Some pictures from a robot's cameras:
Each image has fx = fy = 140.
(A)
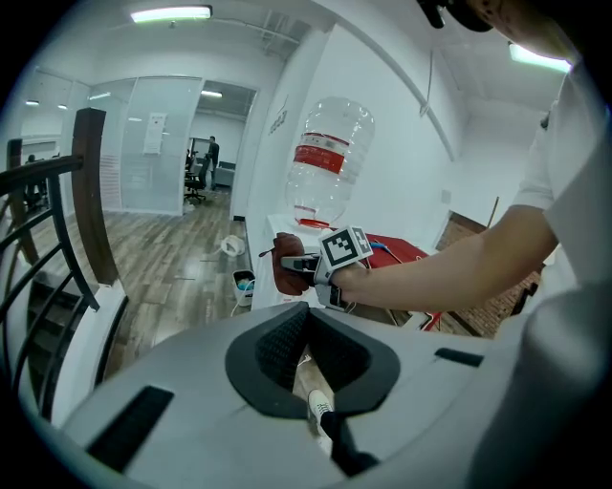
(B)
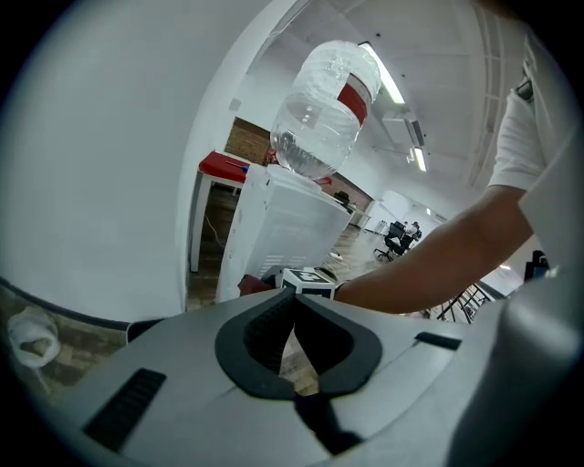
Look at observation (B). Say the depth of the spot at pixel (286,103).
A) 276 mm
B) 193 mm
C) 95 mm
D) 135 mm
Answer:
A
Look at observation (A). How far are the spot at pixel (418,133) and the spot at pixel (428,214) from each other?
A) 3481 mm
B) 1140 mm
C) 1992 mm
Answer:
B
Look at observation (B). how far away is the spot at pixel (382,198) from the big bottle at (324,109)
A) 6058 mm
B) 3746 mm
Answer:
A
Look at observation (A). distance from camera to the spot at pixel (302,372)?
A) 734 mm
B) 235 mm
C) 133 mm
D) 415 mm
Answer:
A
